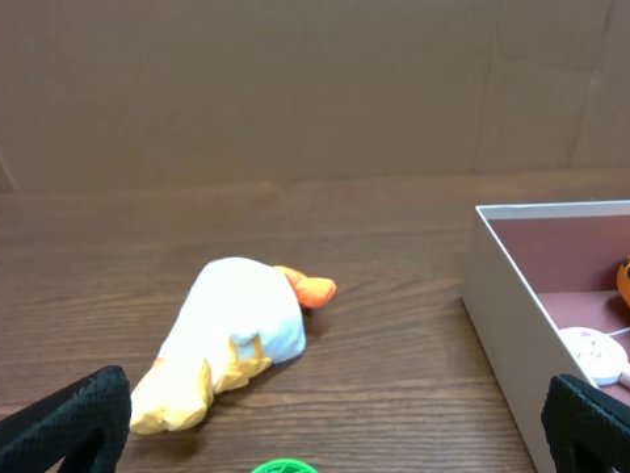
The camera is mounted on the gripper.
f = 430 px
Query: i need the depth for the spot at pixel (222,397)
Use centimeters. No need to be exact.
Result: Maybe 30 cm.
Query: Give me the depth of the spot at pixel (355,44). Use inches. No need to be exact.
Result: Estimated at 21 in.
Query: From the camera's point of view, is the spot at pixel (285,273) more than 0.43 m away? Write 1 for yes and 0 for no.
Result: 0
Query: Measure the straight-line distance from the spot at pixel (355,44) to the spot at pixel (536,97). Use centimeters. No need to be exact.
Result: It's about 26 cm.
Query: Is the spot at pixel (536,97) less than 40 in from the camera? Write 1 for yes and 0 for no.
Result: 1
